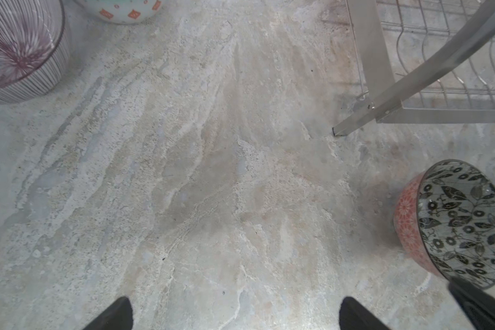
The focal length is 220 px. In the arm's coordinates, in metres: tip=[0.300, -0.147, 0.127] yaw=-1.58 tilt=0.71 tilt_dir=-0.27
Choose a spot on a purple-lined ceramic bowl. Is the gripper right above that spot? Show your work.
Purple-lined ceramic bowl: at (2, 35)
Where the gripper would land: (210, 269)
Offset right in the image ≈ -0.185 m
Offset up in the image ≈ 0.190 m
Image right, in the arm's axes = (cos(yaw), sin(yaw)) = (cos(-1.58), sin(-1.58)) = (-0.009, -1.000)
Image up, in the arm's axes = (-sin(yaw), cos(yaw)) = (1.000, -0.009)
Move = offset right × image right + offset up × image up = -0.185 × (-0.009, -1.000) + 0.190 × (1.000, -0.009) = (0.192, 0.183) m
New position = tip + move = (0.300, -0.147) + (0.192, 0.183) = (0.492, 0.036) m
Distance to move = √(0.192² + 0.183²) = 0.265 m
Lined up (within 0.02 m)? 0.265 ≥ 0.02, so no
